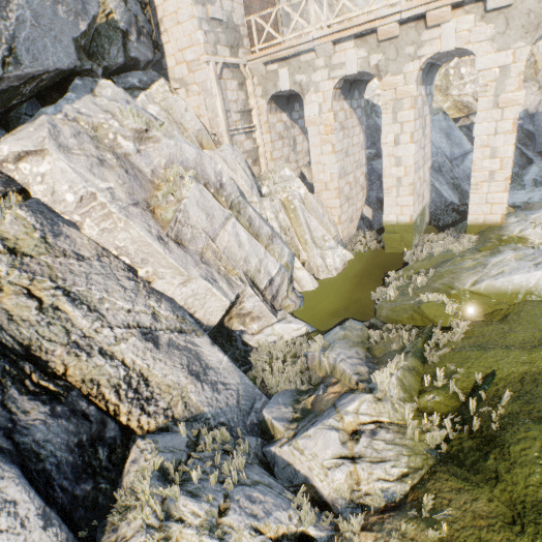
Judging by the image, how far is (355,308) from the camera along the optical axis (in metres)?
10.9

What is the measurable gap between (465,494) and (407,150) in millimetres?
10930

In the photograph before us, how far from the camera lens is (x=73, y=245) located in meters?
7.29

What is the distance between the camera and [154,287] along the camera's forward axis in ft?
26.3

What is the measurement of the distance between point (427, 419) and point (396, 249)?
9152 millimetres

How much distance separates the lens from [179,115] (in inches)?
473

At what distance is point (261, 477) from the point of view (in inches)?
212

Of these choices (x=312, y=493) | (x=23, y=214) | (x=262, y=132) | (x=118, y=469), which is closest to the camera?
(x=118, y=469)

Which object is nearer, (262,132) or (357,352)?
(357,352)

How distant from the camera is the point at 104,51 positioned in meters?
10.2

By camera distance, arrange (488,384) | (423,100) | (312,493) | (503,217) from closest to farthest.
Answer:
1. (312,493)
2. (488,384)
3. (503,217)
4. (423,100)

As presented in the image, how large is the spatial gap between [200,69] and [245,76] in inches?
86.5

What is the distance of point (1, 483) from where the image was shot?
3.88 metres

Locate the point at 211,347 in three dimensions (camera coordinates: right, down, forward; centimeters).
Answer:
(-144, 185, 798)

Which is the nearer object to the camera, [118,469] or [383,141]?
[118,469]

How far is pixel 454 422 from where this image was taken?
569 cm

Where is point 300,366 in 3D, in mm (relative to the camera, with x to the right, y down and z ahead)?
(789, 2565, 8737)

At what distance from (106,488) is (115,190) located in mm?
6118

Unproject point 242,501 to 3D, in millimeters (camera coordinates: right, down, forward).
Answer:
(-412, 3347, 4704)

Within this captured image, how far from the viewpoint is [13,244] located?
6467 millimetres

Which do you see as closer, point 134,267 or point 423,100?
point 134,267

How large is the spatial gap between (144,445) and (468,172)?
21.7 metres

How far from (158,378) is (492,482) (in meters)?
5.85
